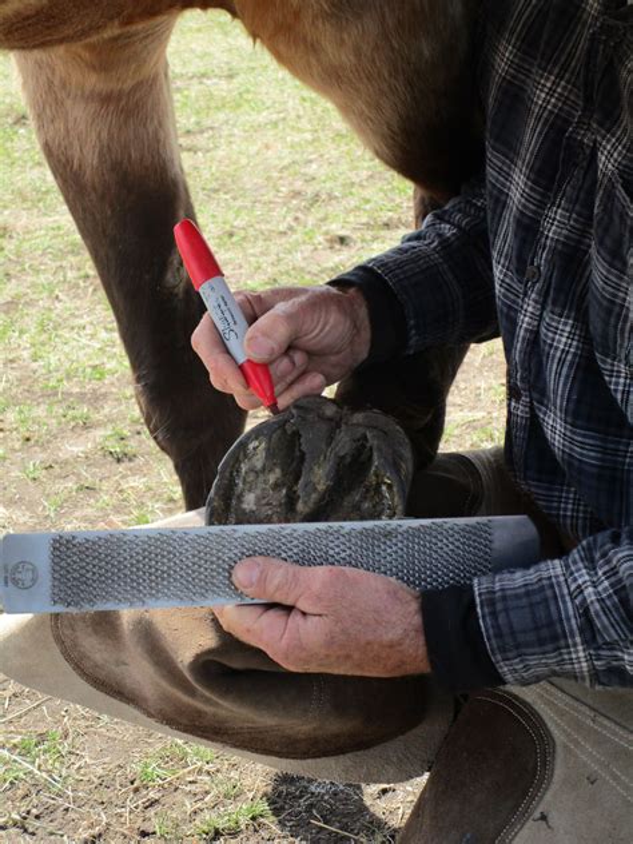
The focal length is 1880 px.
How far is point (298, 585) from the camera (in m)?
1.094
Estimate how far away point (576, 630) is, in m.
1.083
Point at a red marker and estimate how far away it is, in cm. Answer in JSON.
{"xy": [222, 309], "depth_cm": 124.7}
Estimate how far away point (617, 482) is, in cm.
116.7
